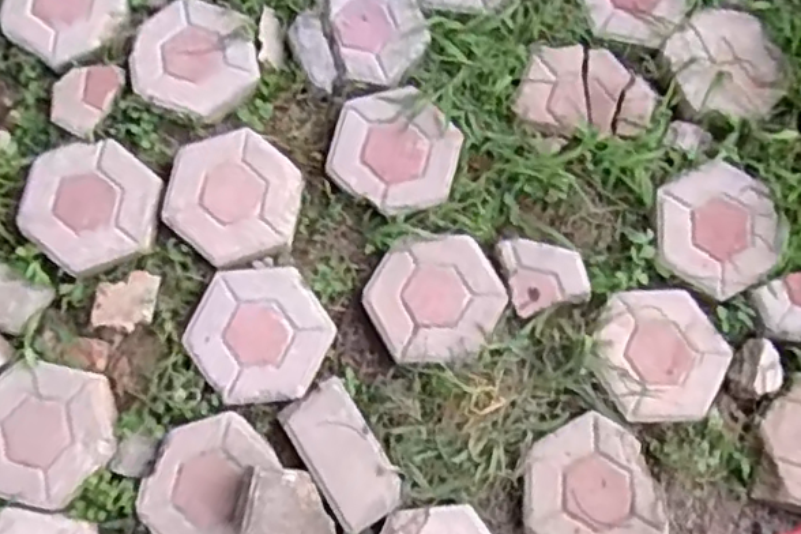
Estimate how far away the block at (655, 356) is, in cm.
120.8
